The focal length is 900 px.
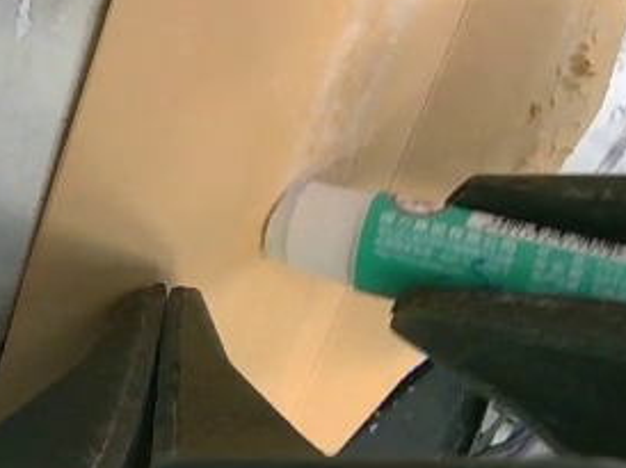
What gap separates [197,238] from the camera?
0.151 meters

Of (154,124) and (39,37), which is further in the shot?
(154,124)

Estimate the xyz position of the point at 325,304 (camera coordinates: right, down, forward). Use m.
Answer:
(0.002, 0.016, 0.209)

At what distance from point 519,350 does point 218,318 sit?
55mm

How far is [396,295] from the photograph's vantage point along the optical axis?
6.48 inches

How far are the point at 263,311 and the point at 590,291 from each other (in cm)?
6.5

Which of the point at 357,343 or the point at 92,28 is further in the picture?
the point at 357,343

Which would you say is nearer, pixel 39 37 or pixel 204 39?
pixel 39 37

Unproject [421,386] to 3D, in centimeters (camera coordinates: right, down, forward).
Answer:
(3.7, 5.4, 32.4)

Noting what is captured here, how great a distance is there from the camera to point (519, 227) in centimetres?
16.0

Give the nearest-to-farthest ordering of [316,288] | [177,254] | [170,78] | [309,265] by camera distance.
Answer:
[170,78], [177,254], [309,265], [316,288]

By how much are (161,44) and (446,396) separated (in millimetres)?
262

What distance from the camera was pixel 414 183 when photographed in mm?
216

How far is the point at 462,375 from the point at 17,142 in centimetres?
9.2

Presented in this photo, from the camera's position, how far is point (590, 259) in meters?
0.154

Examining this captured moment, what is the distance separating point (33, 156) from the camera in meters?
0.111

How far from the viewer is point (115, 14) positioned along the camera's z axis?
4.35 inches

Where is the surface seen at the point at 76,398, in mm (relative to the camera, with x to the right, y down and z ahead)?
(-25, 18, 94)

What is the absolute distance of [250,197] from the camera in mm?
159

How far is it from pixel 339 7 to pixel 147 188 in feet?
0.158

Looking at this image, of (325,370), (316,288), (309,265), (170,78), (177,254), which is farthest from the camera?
(325,370)

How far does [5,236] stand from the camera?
0.374 ft

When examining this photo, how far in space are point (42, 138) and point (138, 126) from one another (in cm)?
1.7
